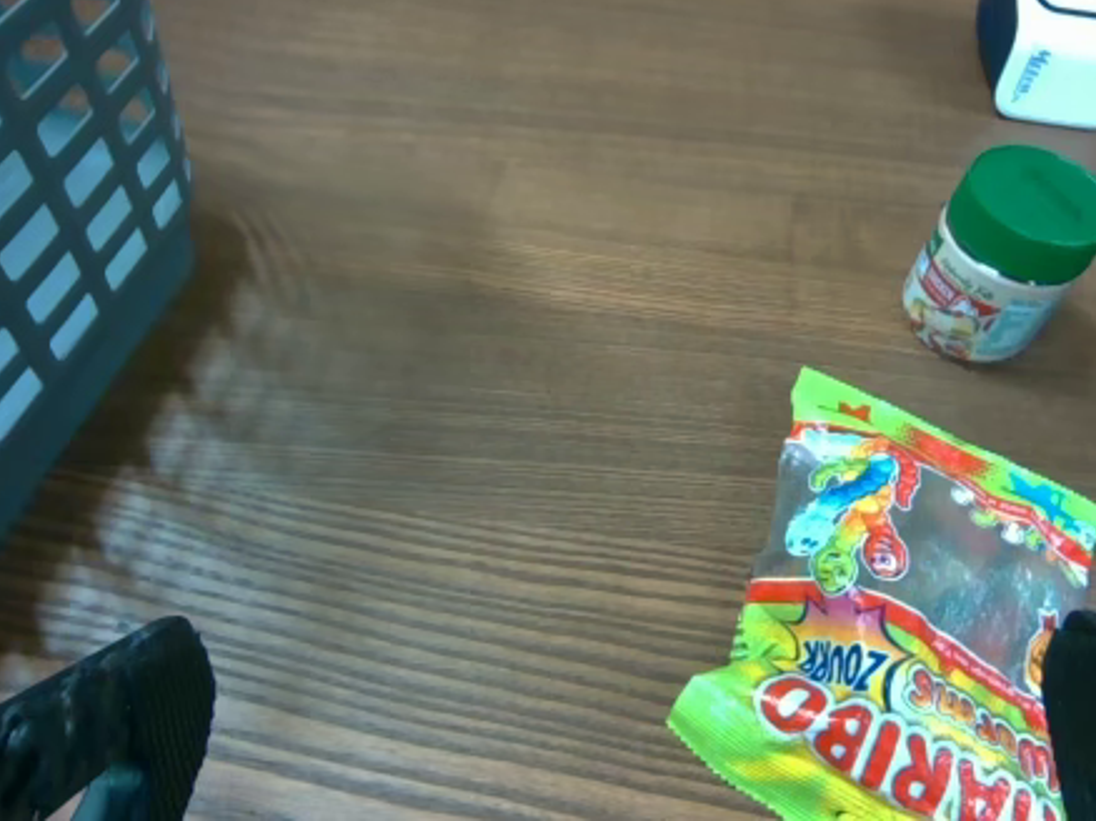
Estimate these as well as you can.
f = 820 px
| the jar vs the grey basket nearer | the grey basket |
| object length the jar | 0.100 meters |
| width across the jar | 0.062 meters |
